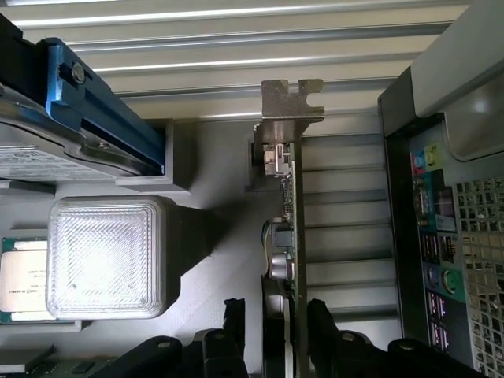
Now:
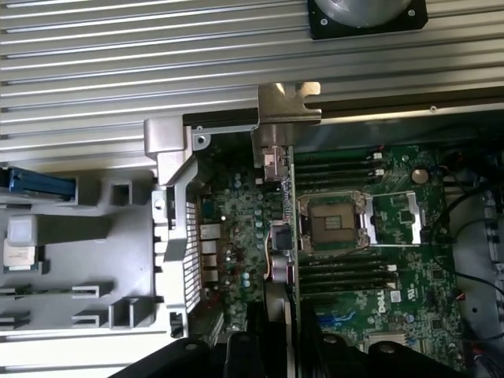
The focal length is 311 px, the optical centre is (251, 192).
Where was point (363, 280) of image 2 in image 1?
out of view
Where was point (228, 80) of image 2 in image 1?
out of view
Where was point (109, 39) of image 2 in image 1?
out of view
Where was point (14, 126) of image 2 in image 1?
hidden
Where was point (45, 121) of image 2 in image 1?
[83, 27]
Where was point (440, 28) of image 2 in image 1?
out of view
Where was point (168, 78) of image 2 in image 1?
out of view
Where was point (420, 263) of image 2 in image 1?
out of view
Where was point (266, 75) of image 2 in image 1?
out of view
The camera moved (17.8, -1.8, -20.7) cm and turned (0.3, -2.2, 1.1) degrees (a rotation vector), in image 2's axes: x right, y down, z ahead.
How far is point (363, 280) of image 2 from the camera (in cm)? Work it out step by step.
In image 1: out of view, so can't triangulate
Depth by eye ≈ 37.2 cm
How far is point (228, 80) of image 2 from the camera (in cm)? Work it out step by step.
In image 1: out of view, so can't triangulate
Depth by eye ≈ 43.3 cm
